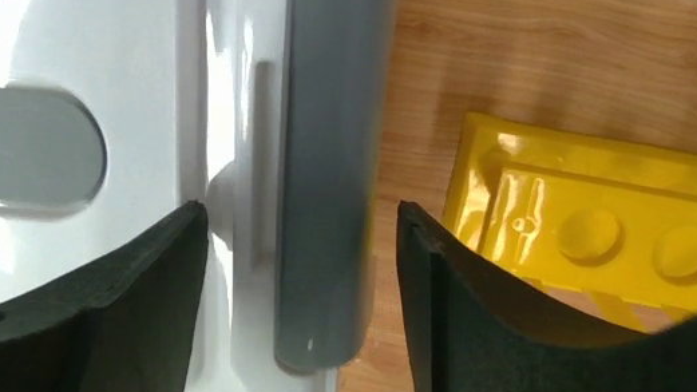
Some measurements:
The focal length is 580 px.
Depth of the yellow block at pixel (681, 233) from the viewer, in centimeters? Leave out the unit.
19.3
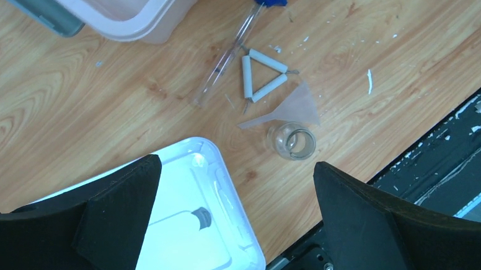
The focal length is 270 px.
Depth of the lid at pixel (200, 241) from the viewer, in centimeters? Leave out the unit.
36.3
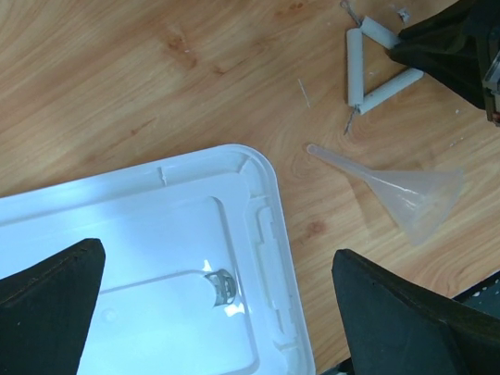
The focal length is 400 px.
Depth of the white lid at pixel (187, 359) from the viewer, in centimeters? Leave out the unit.
32.3
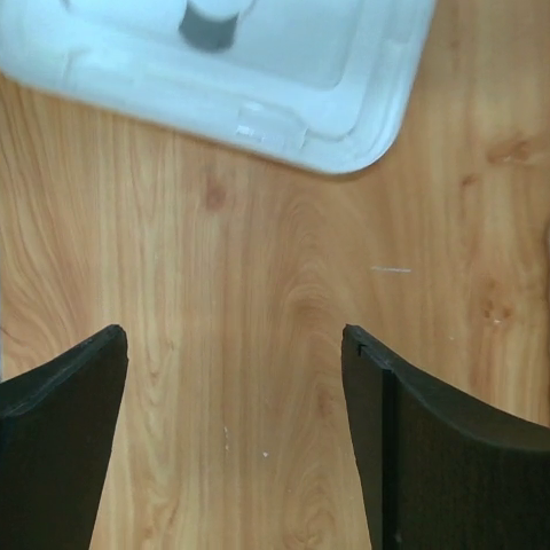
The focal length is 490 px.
Depth of the white lid at pixel (296, 94) from the viewer, in centimeters? Leave out the unit.
26.0
